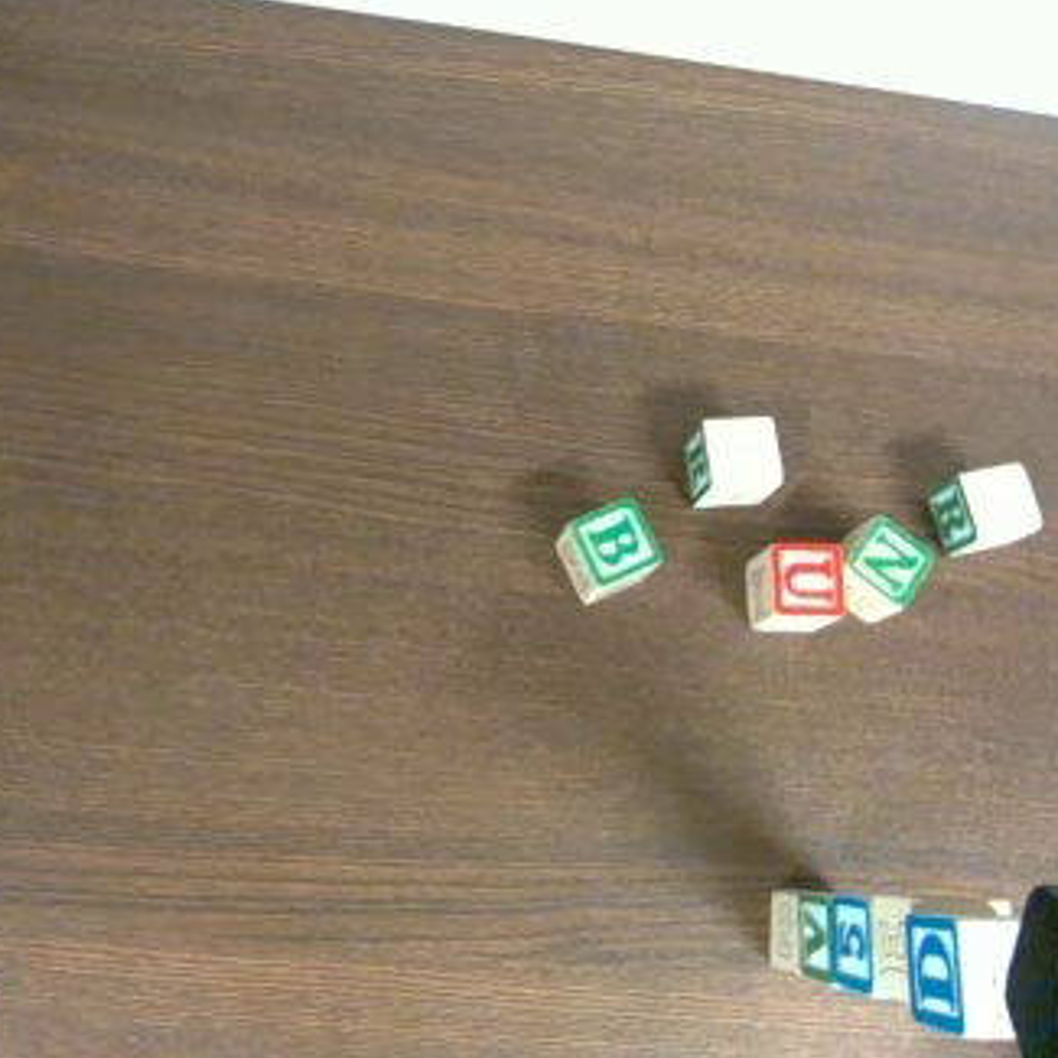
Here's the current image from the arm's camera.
With the camera held level facing north, which way from centre lies the red-faced cube seen at (x=799, y=571), west or east?

East

If I exchange the positions of the green-faced cube seen at (x=610, y=555) and the red-faced cube seen at (x=799, y=571), which way does the red-faced cube seen at (x=799, y=571) travel in this photo, left or right?

Left

